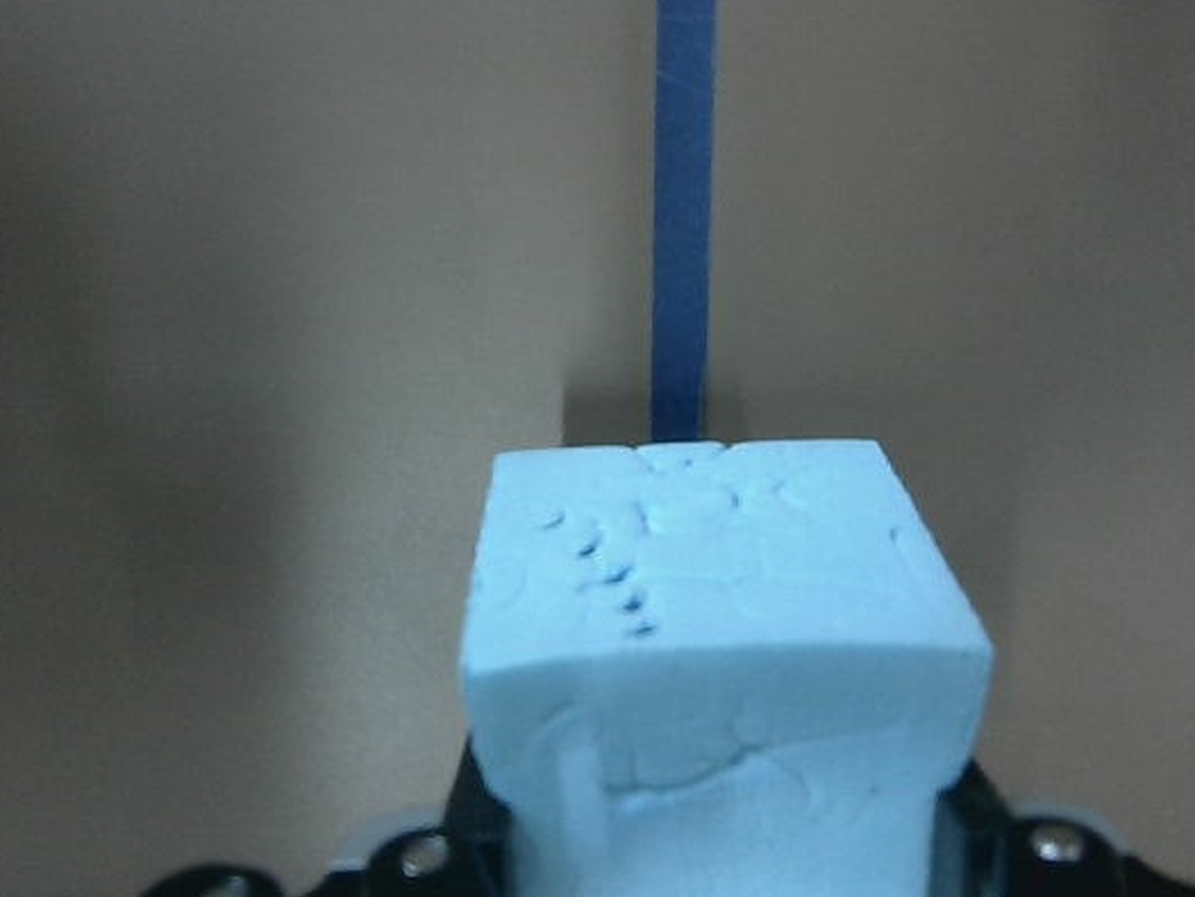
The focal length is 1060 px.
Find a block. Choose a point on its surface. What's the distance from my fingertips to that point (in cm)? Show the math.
Where the fingertips would meet: pixel (702, 745), depth ~ 16.0 cm
Block: pixel (723, 661), depth ~ 12.1 cm
Forward = object depth - fingertip depth = 12.1 - 16.0 = -3.9 cm
Right of the fingertips ~ 0.0 cm
Down from the fingertips ~ -2.4 cm
Total distance = sqrt(forward**2 + right**2 + down**2) = sqrt((-3.9)**2 + 0.0**2 + (-2.4)**2) = 4.6 cm
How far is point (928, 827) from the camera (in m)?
0.116
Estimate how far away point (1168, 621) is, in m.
0.187
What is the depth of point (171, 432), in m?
0.186
